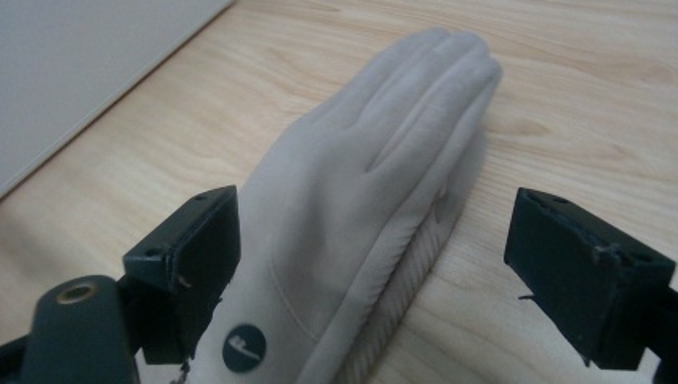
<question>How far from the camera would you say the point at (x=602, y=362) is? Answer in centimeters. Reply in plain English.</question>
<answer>From the lens, the point at (x=602, y=362) is about 6.9 centimeters away.</answer>
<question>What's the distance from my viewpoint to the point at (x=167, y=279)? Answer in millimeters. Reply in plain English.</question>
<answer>The estimated depth of the point at (x=167, y=279) from the camera is 65 millimeters.</answer>
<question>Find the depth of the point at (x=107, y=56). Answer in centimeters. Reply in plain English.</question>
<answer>In this image, the depth of the point at (x=107, y=56) is roughly 23.3 centimeters.</answer>
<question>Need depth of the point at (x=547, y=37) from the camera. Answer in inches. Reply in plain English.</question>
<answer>The point at (x=547, y=37) is at a depth of 8.4 inches.</answer>
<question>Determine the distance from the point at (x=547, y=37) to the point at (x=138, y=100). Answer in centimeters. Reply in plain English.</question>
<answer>The direct distance between the point at (x=547, y=37) and the point at (x=138, y=100) works out to 27.8 centimeters.</answer>
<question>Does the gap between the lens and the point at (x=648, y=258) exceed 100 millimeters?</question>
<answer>no</answer>
